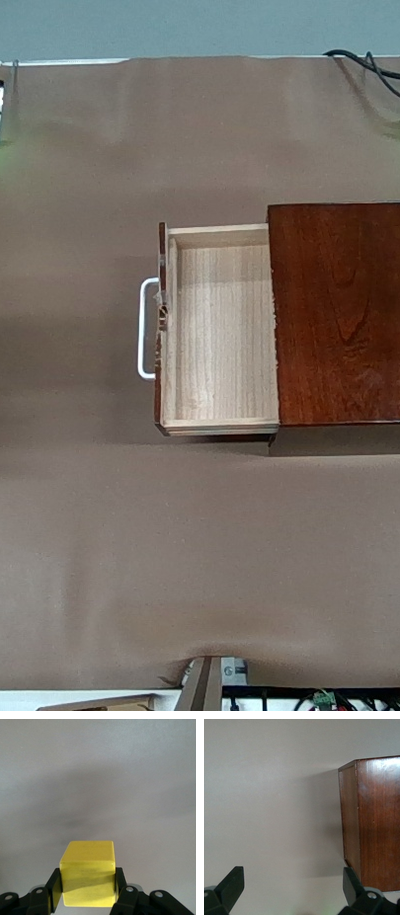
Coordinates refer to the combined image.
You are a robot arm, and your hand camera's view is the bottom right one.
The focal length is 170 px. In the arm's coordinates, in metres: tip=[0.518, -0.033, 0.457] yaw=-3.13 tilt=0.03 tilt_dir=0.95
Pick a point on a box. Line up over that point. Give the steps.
Box: pixel (398, 824)
Where the gripper would land: (303, 814)
Offset right in the image ≈ 0.236 m
Offset up in the image ≈ 0.001 m
Image right, in the arm's axes = (cos(yaw), sin(yaw)) = (cos(-3.13), sin(-3.13)) = (-1.000, -0.012)
Image up, in the arm's axes = (-sin(yaw), cos(yaw)) = (0.012, -1.000)
Move = offset right × image right + offset up × image up = 0.236 × (-1.000, -0.012) + 0.001 × (0.012, -1.000) = (-0.236, -0.004) m
New position = tip + move = (0.518, -0.033) + (-0.236, -0.004) = (0.282, -0.037) m
Length of the move = √((-0.236)² + (-0.004)²) = 0.236 m
Lined up before the move (within 0.02 m)? 0.236 ≥ 0.02, so no
